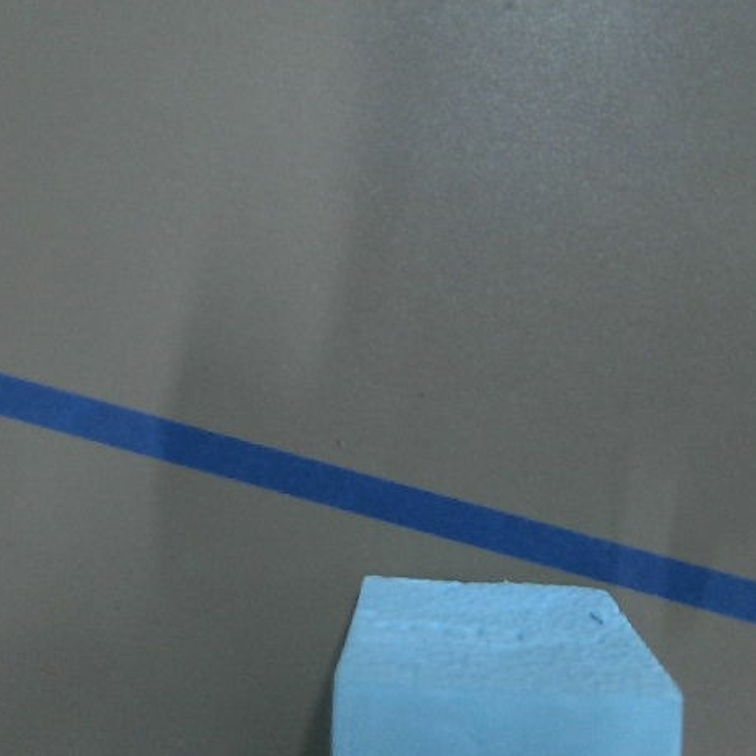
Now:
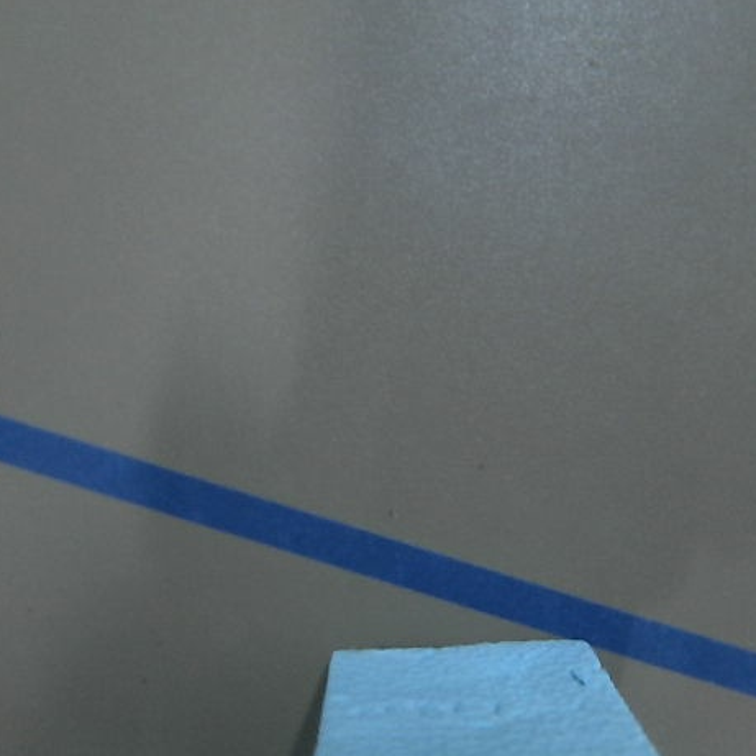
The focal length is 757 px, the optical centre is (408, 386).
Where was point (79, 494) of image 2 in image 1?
[49, 436]
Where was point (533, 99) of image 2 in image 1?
[454, 39]
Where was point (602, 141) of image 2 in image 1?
[523, 76]
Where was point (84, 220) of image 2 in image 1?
[41, 180]
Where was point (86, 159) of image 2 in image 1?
[39, 124]
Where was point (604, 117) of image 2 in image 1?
[523, 52]
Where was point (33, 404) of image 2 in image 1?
[4, 354]
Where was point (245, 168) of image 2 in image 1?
[185, 122]
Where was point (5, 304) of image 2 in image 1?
out of view
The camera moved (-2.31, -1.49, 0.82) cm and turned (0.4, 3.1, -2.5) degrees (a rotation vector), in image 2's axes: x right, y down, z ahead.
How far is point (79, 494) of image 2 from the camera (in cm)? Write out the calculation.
In image 1: (49, 436)
Lens distortion: small
Without the rotation = (49, 436) rotated by (-0.4, -3.1, 2.5) degrees = (-5, 426)
Disparity in x = -5 - 79 = -84 px
Pixels from centre = -5 - 408 = -413 px
Depth = (focal length * move right - pixels from centre * move ahead) / disparity = (757 * (-2.31) - (-413) * 0.82) / (-84) = (-1748.67 - (-338.66)) / (-84) = -1410.01 / (-84) = 16.8 cm
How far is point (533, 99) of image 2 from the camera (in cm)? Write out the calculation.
In image 1: (454, 39)
Lens distortion: small
Without the rotation = (454, 39) rotated by (-0.4, -3.1, 2.5) degrees = (428, 48)
Disparity in x = 428 - 533 = -105 px
Pixels from centre = 428 - 408 = 20 px
Depth = (focal length * move right - pixels from centre * move ahead) / disparity = (757 * (-2.31) - 20 * 0.82) / (-105) = (-1748.67 - 16.4) / (-105) = -1765.07 / (-105) = 16.8 cm
